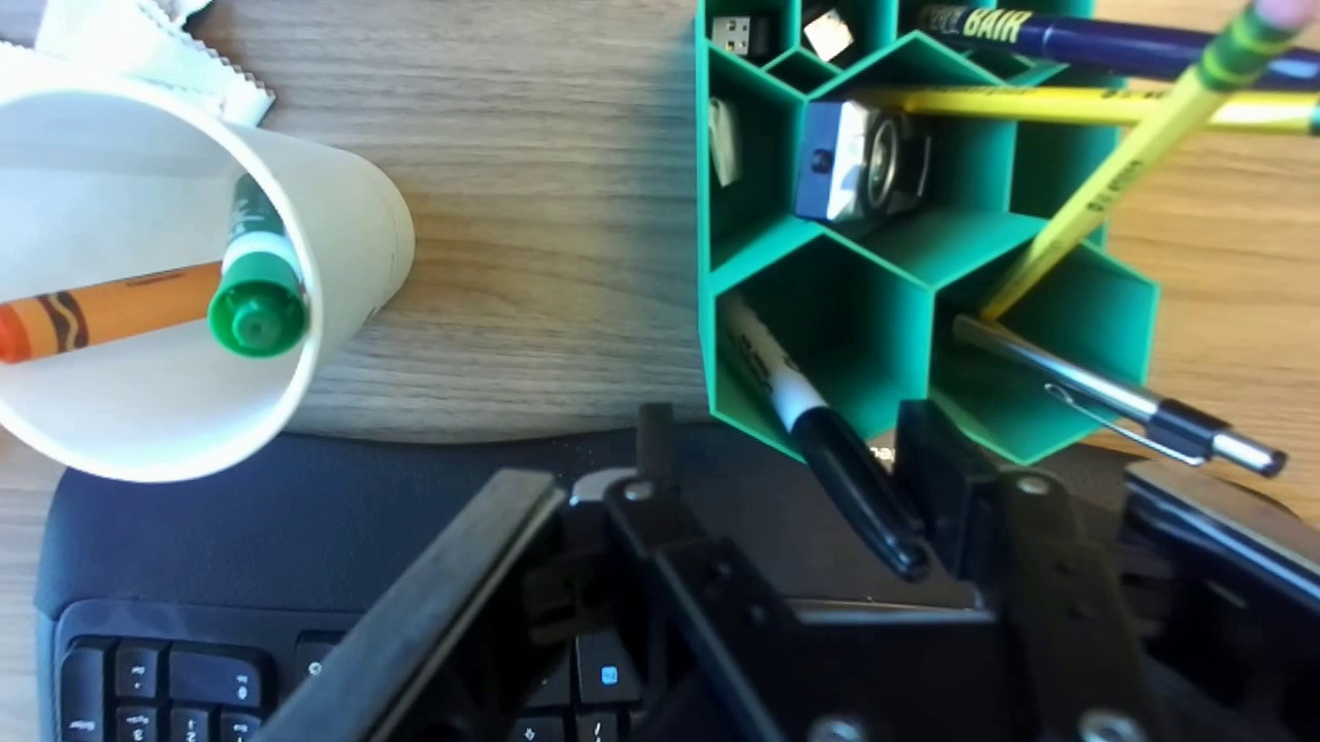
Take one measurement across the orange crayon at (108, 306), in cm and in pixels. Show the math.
True size ≈ 1.3 cm
Endpoints: (104, 284), (115, 339)
Size in the image = √((115 − 104)² + (339 − 284)²) = 56 px
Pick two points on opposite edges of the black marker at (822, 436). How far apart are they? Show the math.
True size ≈ 1.3 cm
Endpoints: (800, 453), (845, 420)
Size in the image = √((845 − 800)² + (453 − 420)²) = 56 px
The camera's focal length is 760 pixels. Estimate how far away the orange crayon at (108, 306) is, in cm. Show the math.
Depth = focal length × true size / size in the image = 760 × 1.3 / 56 = 17.6 cm
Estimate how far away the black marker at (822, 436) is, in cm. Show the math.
Depth = focal length × true size / size in the image = 760 × 1.3 / 56 = 17.6 cm
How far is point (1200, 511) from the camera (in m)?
0.116
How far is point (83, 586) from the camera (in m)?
0.277
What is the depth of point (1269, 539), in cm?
11.0
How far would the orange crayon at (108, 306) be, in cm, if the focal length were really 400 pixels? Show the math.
Depth = focal length × true size / size in the image = 400 × 1.3 / 56 = 9.3 cm
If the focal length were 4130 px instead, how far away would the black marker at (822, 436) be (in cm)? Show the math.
Depth = focal length × true size / size in the image = 4130 × 1.3 / 56 = 95.9 cm
